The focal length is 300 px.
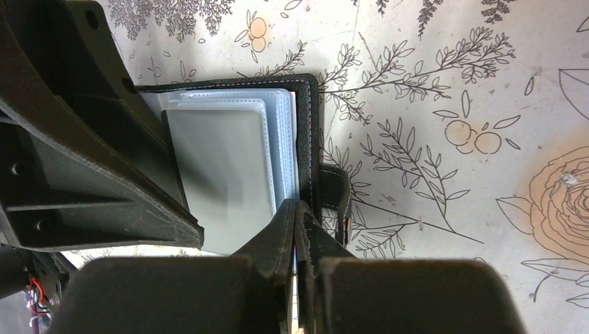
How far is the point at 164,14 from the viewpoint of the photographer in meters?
0.185

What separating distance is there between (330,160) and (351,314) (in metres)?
0.115

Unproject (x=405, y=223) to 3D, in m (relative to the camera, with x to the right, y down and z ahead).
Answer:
(0.047, 0.023, 0.130)

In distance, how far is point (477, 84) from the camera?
10.7cm

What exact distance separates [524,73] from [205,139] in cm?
13.3

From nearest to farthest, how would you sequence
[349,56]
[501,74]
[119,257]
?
1. [119,257]
2. [501,74]
3. [349,56]

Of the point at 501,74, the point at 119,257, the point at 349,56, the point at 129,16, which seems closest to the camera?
the point at 119,257

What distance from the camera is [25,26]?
0.124m

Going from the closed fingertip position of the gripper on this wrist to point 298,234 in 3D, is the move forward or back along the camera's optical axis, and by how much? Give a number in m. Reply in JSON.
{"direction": "back", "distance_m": 0.050}

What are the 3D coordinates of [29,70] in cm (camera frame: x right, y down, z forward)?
(-10.1, -3.8, 11.2)

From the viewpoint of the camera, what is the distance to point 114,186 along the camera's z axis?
13.1cm

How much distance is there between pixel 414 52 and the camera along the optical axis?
0.116 m

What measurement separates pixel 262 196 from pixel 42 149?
97mm

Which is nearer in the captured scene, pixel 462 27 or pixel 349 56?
pixel 462 27

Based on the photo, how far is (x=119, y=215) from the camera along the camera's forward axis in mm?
141

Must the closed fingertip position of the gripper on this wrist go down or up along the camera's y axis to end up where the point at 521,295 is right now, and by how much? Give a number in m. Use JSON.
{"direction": "down", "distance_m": 0.029}

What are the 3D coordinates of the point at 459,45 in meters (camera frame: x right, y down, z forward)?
(0.059, -0.045, 0.108)

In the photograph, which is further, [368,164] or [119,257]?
[368,164]

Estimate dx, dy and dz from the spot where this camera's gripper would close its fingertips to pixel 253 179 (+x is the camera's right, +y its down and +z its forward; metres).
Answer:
(-0.021, -0.014, 0.000)

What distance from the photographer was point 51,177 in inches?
5.25

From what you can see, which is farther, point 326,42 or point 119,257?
point 326,42

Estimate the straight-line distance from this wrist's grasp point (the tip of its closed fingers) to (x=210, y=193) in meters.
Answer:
0.049

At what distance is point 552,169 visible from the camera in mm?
101

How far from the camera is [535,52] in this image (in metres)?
0.097

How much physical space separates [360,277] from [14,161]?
156mm

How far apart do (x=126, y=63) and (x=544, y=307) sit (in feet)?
0.884
